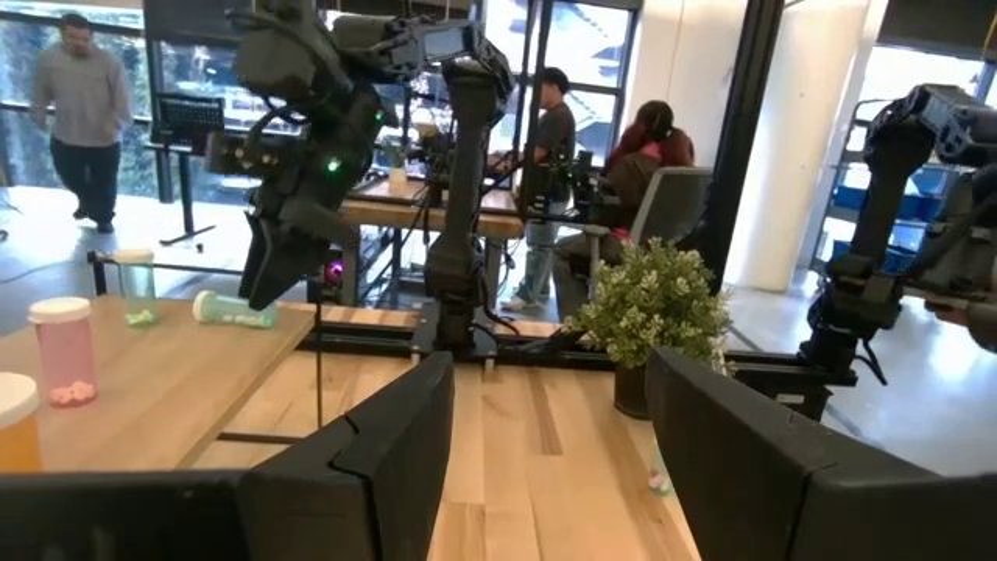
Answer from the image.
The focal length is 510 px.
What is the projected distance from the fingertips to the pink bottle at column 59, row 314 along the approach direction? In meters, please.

0.166

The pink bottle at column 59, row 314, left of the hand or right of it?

left

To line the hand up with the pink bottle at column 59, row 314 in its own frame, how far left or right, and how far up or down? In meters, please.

left by 0.266 and down by 0.058

